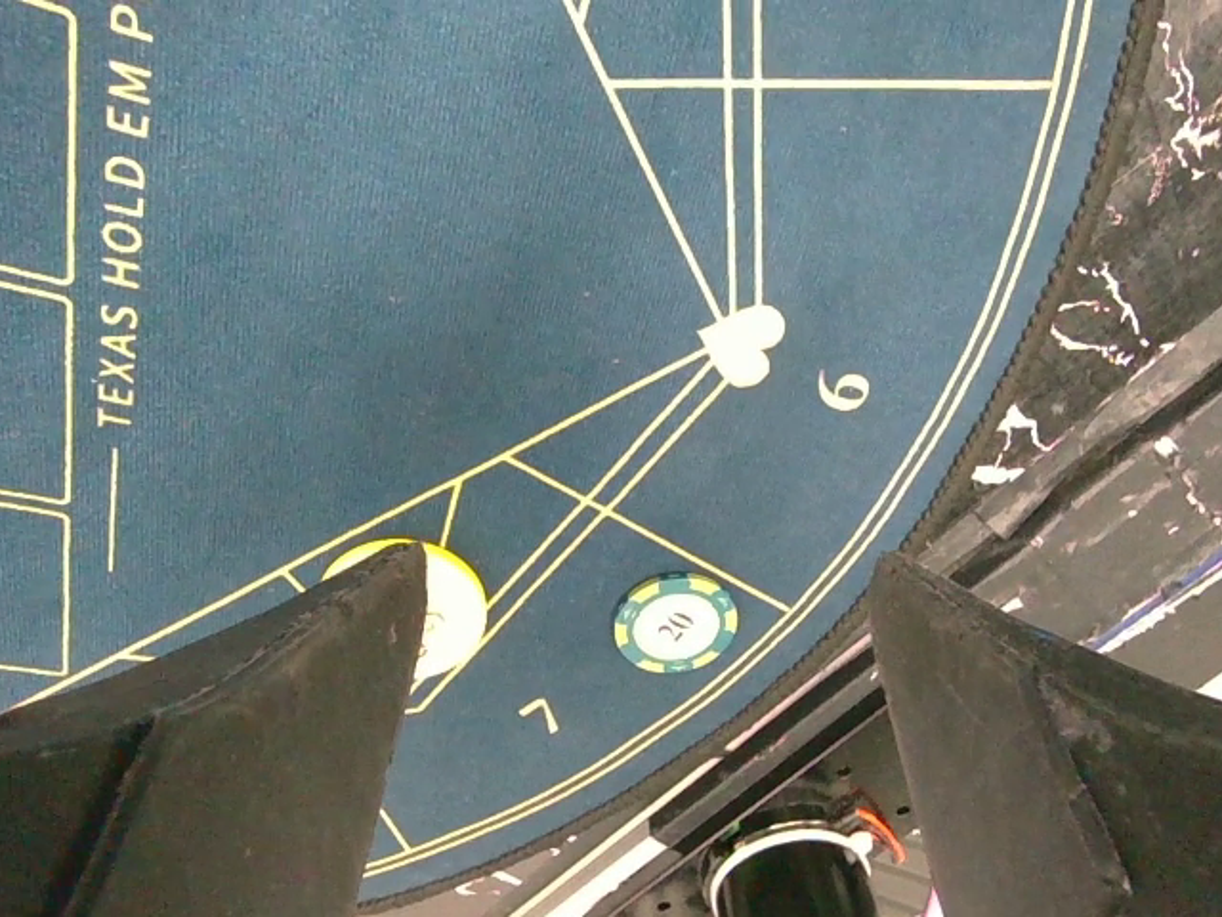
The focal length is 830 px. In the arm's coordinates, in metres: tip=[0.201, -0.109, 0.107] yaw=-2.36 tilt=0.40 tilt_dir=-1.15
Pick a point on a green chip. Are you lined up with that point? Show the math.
Green chip: pixel (674, 612)
Spot straight below the gripper: (600, 378)
Error right in the picture ≈ 0.022 m
Error up in the picture ≈ -0.081 m
Picture right, in the arm's axes = (cos(yaw), sin(yaw)) = (cos(-2.36), sin(-2.36)) = (-0.710, -0.704)
Picture up, in the arm's axes = (-sin(yaw), cos(yaw)) = (0.704, -0.710)
Move = error right × picture right + error up × picture up = 0.022 × (-0.710, -0.704) + (-0.081) × (0.704, -0.710) = (-0.073, 0.042) m
New position = tip + move = (0.201, -0.109) + (-0.073, 0.042) = (0.128, -0.067) m
Length of the move = √((-0.073)² + 0.042²) = 0.084 m
Lined up (within 0.02 m)? 0.084 ≥ 0.02, so no
